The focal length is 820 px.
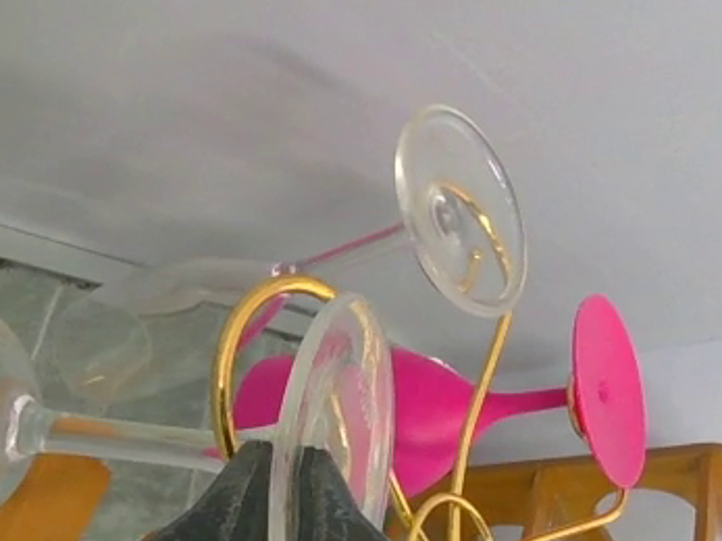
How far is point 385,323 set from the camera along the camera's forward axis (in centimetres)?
77.1

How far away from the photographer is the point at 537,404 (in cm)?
32.6

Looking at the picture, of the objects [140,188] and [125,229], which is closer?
[140,188]

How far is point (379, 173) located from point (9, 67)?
0.675ft

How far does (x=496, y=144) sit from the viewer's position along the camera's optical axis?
1.471 feet

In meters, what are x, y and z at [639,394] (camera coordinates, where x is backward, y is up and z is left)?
(-0.345, -0.053, -0.118)

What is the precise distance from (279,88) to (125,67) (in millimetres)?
69

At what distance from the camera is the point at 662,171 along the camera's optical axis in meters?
0.483

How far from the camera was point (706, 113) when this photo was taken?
421 millimetres

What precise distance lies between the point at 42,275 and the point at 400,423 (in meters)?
0.292

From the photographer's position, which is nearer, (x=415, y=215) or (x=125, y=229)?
(x=415, y=215)

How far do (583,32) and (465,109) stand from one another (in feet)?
0.241

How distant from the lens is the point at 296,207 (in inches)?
20.35

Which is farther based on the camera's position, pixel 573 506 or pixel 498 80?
pixel 573 506

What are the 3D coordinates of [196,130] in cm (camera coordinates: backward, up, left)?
(-42.0, 7.0, 8.4)

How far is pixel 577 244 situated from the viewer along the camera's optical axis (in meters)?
0.585

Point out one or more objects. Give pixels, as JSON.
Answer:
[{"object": "gold scroll", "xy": [252, 306]}]

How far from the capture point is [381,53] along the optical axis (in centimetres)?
36.6
